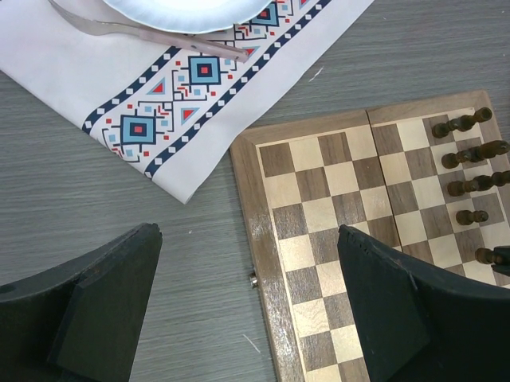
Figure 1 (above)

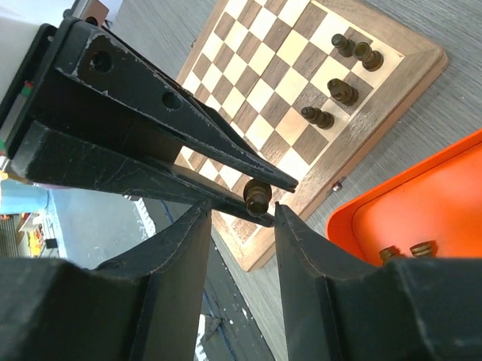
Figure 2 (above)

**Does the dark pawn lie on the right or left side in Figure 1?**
Right

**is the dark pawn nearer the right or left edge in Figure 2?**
Right

